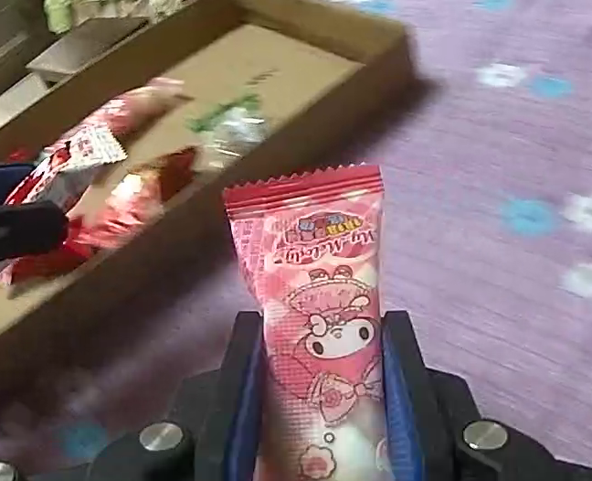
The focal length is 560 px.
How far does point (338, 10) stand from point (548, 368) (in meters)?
0.24

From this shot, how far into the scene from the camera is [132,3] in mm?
1839

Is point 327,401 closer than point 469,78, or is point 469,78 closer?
point 327,401

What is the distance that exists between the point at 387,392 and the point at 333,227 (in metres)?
0.04

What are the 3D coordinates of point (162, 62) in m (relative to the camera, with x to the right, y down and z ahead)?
(-0.107, -0.138, 0.417)

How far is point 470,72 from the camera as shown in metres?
0.30

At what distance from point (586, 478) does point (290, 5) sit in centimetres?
35.8

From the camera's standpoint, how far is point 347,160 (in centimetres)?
28.3

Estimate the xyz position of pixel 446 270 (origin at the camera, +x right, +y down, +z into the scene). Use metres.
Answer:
(0.060, 0.013, 0.220)

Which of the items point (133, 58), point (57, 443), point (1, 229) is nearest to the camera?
point (1, 229)

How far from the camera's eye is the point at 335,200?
0.441ft

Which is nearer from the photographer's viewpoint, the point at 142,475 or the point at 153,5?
the point at 142,475

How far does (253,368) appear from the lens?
0.10m

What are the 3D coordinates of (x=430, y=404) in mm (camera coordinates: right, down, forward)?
(21, 27, 86)

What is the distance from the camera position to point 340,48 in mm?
346

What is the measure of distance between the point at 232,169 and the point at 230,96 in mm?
120

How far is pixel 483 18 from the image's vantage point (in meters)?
0.33

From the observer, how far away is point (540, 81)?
0.27 meters

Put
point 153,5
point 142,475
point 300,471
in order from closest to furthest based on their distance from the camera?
1. point 142,475
2. point 300,471
3. point 153,5

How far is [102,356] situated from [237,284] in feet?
0.23

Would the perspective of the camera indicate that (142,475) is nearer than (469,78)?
Yes

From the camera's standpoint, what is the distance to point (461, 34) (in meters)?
0.33

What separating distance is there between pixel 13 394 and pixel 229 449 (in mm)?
211
